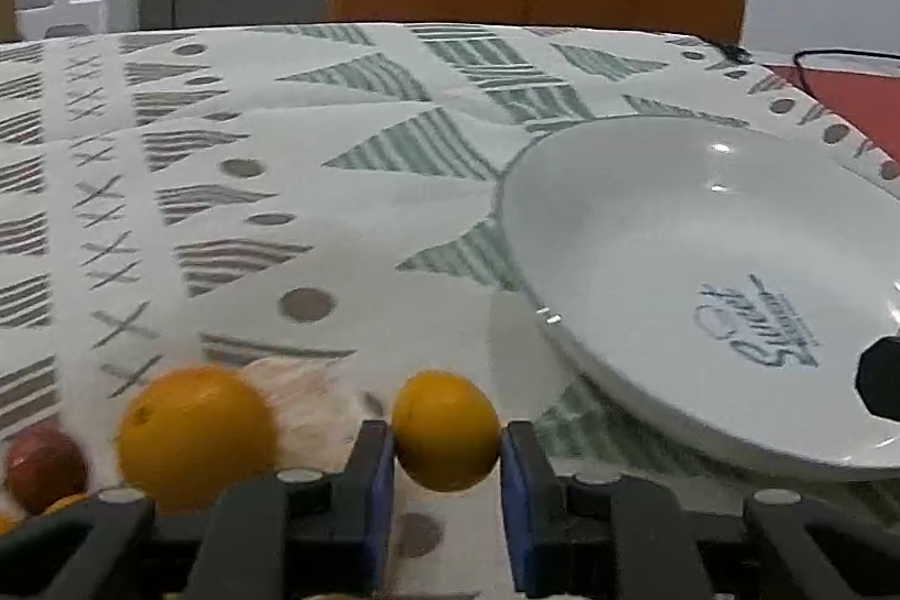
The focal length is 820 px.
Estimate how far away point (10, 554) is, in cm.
8.0
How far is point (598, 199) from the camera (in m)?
0.322
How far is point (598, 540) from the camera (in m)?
0.101
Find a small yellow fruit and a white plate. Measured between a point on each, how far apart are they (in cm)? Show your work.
Small yellow fruit: at (444, 423), depth ≈ 14.6 cm
White plate: at (713, 273), depth ≈ 31.9 cm
Offset across the image ≈ 10.9 cm
Depth offset = 31.9 - 14.6 = 17.3 cm
Straight-line distance = √(offset across the image² + depth offset²) = √(10.9² + 17.3²) = 20.4 cm
